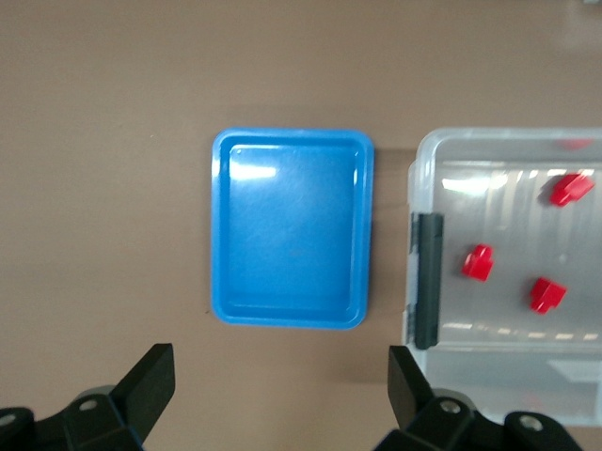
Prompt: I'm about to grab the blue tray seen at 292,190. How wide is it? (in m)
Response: Maybe 0.265 m.

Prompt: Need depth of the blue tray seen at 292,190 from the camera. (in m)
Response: Its depth is about 0.628 m.

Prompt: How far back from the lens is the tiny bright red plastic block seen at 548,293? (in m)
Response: Looks like 0.598 m.

